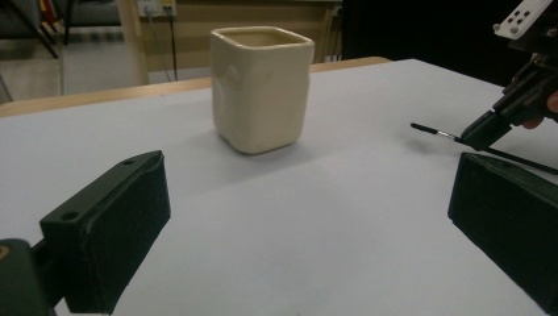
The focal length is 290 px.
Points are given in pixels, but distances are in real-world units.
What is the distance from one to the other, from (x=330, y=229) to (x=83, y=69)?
2.870m

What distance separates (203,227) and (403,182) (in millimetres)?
191

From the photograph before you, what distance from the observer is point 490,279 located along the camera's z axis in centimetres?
19.3

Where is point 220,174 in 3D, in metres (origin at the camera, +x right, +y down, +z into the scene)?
(-0.053, 0.016, 0.263)

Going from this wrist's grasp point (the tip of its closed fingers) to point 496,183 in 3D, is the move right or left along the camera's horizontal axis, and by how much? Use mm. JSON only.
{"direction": "right", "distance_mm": 50}

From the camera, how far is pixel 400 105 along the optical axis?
0.439 m

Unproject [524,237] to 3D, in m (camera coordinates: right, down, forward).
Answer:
(0.061, 0.020, 0.069)

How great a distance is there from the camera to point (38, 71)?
2.263 meters

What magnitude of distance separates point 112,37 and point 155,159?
159.30 inches

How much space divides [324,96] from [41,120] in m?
0.366

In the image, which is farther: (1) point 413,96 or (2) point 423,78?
(2) point 423,78

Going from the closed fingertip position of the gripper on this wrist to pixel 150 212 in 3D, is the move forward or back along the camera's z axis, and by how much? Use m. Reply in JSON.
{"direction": "back", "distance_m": 0.030}

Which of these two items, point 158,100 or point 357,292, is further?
point 158,100

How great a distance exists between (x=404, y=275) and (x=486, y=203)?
13.1 centimetres

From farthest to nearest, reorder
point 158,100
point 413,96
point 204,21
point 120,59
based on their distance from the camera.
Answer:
point 120,59 > point 204,21 > point 413,96 > point 158,100

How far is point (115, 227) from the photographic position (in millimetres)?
66

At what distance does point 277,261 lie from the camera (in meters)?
0.192

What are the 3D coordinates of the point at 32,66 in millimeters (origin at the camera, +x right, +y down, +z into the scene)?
(-2051, -759, 2362)

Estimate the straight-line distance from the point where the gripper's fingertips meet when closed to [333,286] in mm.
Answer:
104

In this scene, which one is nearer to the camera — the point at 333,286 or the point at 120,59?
the point at 333,286

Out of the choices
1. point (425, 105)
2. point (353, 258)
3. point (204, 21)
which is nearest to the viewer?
point (353, 258)

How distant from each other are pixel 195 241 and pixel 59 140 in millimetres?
204

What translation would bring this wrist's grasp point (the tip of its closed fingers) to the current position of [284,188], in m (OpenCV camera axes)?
(-0.004, 0.022, 0.142)

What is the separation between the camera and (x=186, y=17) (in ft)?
4.739

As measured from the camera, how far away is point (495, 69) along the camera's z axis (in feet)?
3.238

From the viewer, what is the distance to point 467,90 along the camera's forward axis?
1.726 feet

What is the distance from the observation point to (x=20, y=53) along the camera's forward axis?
261.9 cm
